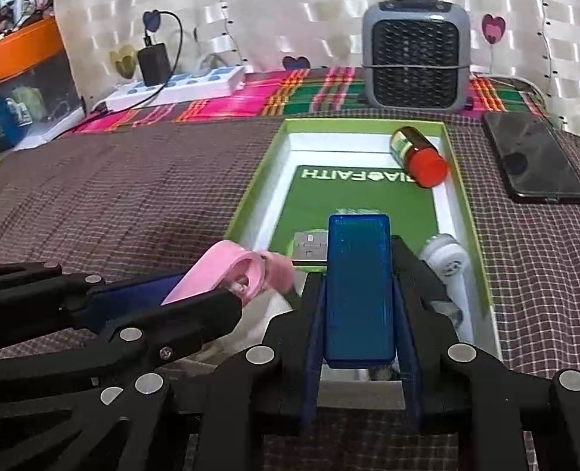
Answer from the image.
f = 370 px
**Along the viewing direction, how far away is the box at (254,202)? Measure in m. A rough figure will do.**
0.26

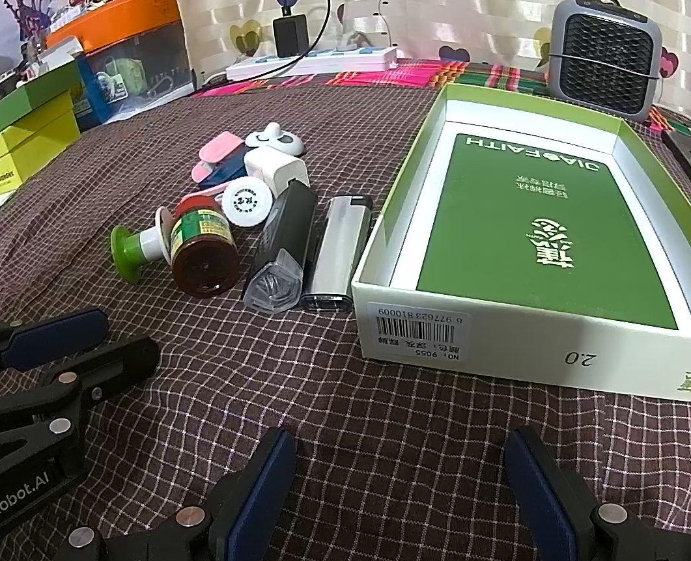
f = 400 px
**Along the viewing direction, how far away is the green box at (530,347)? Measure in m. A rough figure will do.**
0.11

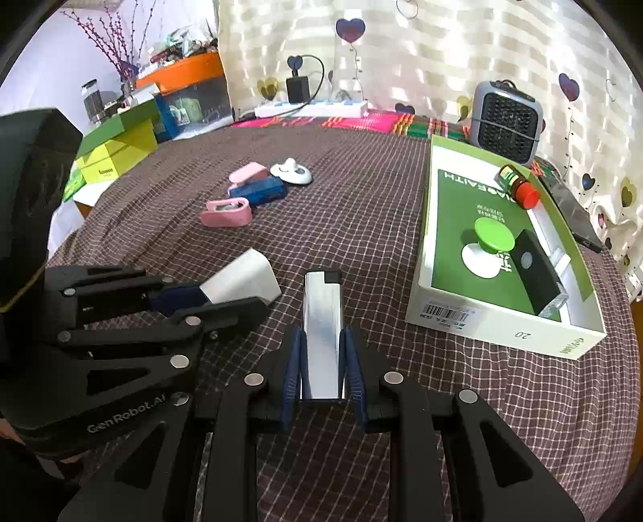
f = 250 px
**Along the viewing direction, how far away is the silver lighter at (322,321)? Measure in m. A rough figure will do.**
0.12

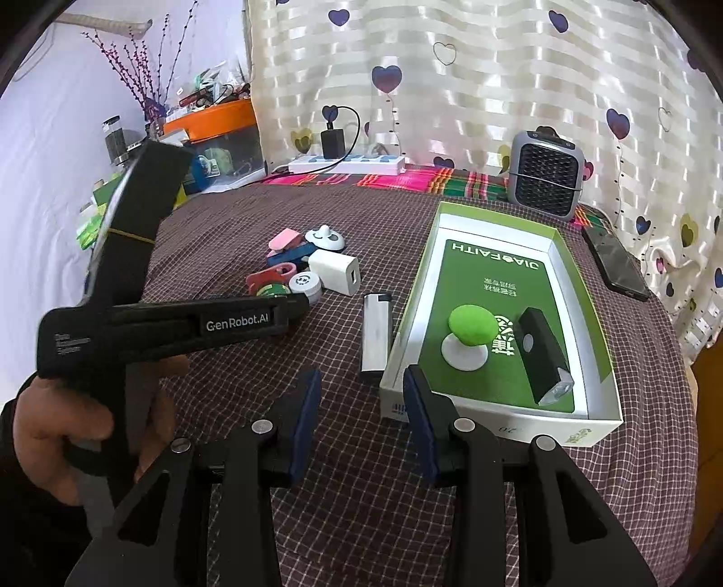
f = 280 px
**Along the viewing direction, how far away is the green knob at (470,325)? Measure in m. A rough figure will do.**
0.16

